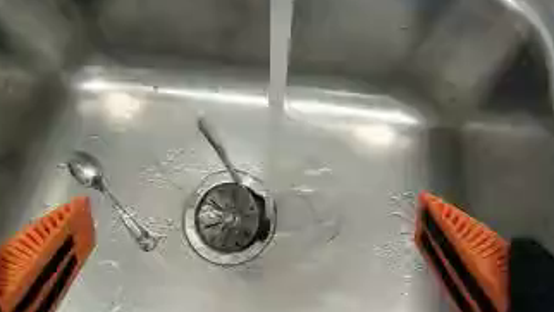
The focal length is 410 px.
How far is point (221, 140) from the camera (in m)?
0.54
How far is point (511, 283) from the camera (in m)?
0.12
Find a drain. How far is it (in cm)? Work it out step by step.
Location: (229, 218)
Opposite edges: (184, 218), (274, 218)
Span in pixels = 274 − 184 = 90 px
Real span ≈ 11.0 cm
Distance from the camera = focal length × real span / span in pixels = 410 × 11.0 / 90 = 50.1 cm
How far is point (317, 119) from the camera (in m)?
0.53
